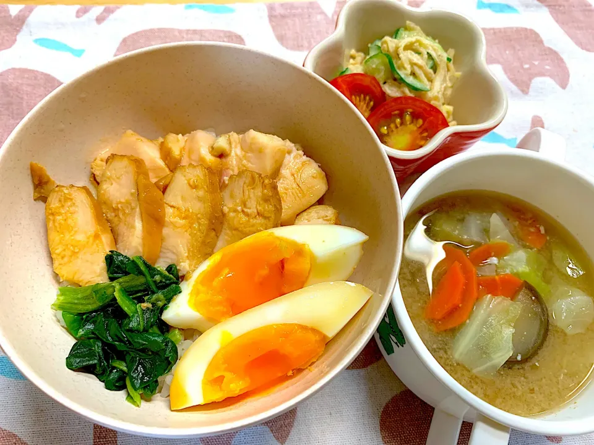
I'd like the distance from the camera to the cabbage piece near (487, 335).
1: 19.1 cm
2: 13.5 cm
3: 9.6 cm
1

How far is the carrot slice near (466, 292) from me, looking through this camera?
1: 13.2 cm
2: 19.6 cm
2

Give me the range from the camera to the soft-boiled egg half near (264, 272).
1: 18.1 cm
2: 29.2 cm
1

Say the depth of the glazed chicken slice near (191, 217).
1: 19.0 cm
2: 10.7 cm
1

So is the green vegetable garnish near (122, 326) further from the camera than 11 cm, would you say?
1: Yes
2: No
1

